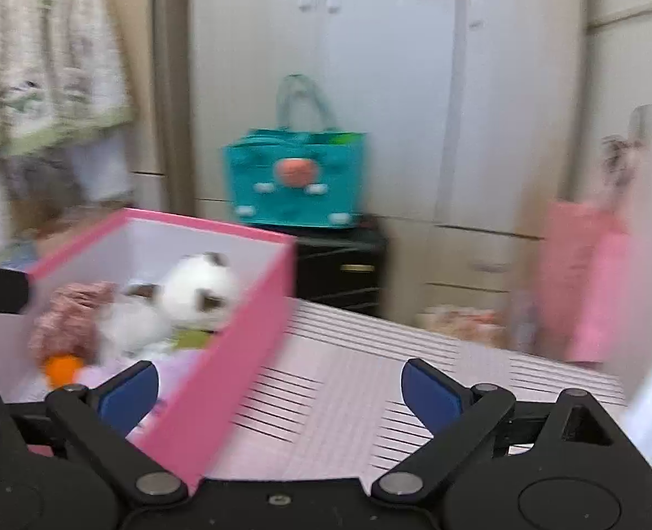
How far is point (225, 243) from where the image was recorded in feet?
1.351

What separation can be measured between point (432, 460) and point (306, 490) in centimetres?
2.2

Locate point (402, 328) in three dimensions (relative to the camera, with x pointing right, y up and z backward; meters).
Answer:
(0.088, -0.072, -0.459)

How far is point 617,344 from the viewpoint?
0.635 meters

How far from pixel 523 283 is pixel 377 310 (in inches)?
19.15

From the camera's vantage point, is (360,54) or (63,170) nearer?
(360,54)

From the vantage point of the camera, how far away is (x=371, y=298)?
99.8 cm

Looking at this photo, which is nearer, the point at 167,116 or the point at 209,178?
the point at 167,116

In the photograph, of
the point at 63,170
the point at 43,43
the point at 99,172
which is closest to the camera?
the point at 43,43

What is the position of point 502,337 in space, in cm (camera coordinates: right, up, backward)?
(53.5, -21.3, -114.7)

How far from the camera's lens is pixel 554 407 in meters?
0.078

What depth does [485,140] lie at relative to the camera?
3.240 ft

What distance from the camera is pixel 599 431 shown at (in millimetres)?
69

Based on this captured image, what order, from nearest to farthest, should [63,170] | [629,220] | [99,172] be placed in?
[629,220] < [99,172] < [63,170]

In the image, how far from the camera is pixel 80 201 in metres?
1.367

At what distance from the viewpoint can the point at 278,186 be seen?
0.923m

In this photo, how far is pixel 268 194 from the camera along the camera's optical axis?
938 millimetres

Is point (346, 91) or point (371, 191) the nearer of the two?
point (346, 91)

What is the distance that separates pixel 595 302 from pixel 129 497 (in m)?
0.798

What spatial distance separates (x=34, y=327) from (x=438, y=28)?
1.018m

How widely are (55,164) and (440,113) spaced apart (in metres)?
1.342

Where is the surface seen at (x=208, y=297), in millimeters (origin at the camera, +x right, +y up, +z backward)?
(-96, -27, -329)

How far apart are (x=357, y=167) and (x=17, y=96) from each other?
88.5 cm
